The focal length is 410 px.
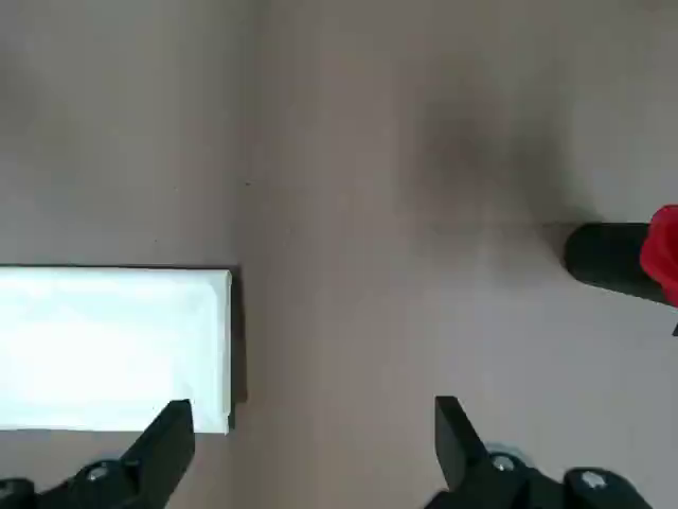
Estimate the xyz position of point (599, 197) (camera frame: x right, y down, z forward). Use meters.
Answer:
(0.393, -0.089, 0.619)

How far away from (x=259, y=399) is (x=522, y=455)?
429 millimetres

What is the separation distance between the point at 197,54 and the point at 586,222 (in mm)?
622

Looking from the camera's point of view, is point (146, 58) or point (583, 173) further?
point (583, 173)

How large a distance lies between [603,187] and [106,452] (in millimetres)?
859

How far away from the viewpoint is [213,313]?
0.591m

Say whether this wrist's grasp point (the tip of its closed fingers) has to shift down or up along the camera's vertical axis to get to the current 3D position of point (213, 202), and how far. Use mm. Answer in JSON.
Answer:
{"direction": "up", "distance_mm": 133}

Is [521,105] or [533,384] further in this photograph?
[533,384]

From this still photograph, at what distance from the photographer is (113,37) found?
564 mm

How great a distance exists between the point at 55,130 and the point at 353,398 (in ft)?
1.901

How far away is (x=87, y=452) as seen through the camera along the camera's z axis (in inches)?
24.45

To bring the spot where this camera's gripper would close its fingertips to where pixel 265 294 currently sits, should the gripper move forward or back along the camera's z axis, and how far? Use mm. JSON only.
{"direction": "forward", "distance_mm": 455}

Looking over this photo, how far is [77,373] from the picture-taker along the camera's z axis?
604 mm

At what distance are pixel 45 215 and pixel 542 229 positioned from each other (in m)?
0.732

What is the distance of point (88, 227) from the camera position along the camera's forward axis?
58.8 centimetres

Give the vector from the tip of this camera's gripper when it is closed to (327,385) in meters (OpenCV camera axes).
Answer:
(-0.011, 0.143, 0.472)

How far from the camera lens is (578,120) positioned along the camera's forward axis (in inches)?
23.85

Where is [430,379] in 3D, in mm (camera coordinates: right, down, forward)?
(139, 190, 633)

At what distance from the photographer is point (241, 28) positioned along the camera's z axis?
571 mm

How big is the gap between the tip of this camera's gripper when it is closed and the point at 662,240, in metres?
0.323

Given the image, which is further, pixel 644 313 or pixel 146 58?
pixel 644 313

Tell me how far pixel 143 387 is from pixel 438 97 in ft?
2.004

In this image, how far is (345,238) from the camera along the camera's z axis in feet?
1.989

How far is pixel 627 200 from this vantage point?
0.621m

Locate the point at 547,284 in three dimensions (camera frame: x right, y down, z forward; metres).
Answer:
(0.318, 0.044, 0.628)
